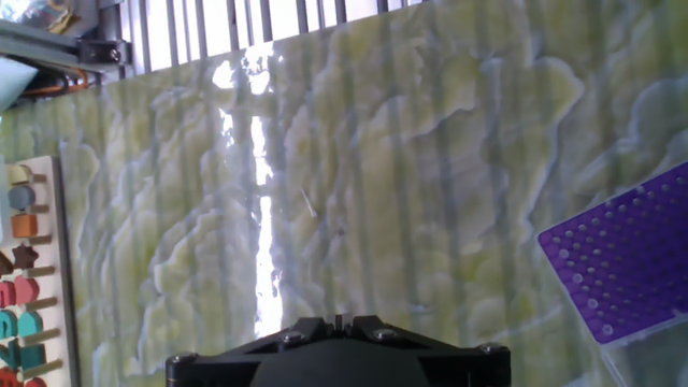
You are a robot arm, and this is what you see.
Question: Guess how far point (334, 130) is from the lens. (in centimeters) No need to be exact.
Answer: 44

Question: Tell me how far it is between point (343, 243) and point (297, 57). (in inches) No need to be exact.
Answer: 7

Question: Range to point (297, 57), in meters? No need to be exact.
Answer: 0.46

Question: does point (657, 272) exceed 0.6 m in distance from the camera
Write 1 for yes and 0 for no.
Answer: 0

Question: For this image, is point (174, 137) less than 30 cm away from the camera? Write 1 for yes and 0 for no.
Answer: 0

